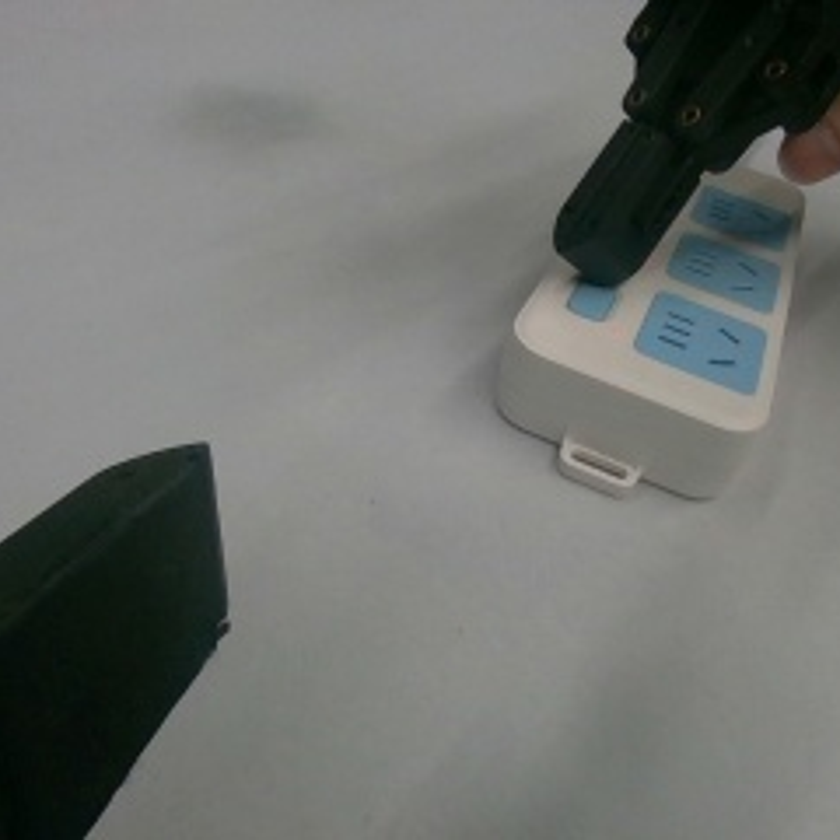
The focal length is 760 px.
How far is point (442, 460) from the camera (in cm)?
20.2
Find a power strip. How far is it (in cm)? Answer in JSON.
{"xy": [642, 358], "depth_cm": 20.2}
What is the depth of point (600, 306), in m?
0.21
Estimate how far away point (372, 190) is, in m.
0.29
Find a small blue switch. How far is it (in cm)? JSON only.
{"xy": [593, 299], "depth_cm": 21.6}
